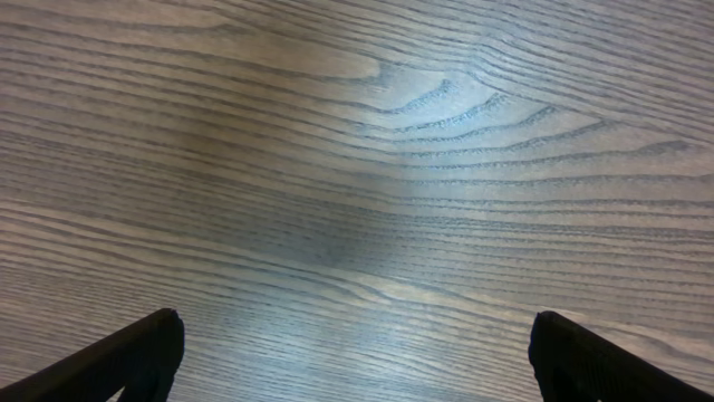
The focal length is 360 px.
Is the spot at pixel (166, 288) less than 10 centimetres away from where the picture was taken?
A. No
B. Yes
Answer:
A
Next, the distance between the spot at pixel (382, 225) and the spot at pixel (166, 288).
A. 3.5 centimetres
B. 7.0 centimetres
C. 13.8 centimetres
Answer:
C
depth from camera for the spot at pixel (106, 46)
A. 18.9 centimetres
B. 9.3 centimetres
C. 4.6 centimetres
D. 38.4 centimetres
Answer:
A
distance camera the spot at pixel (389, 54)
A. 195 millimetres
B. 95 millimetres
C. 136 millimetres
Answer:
A
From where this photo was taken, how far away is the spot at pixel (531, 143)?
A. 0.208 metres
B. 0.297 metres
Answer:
A
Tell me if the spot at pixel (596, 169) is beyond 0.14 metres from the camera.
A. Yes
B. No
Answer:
A
